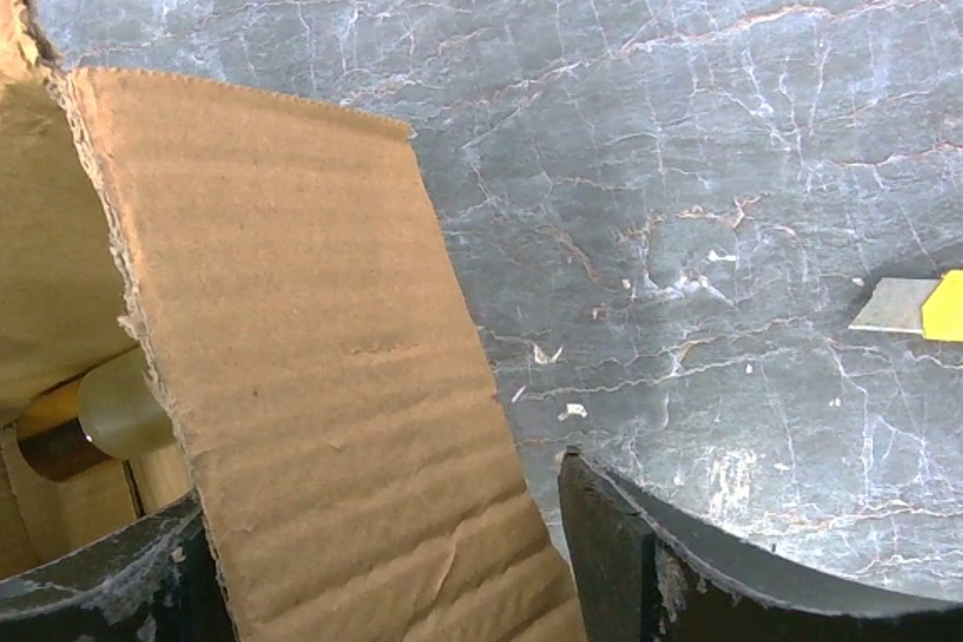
From fingertips to the yellow utility knife, what's the distance, in millimeters? Roughly is fine. Spell it out.
one hundred seventy-nine millimetres
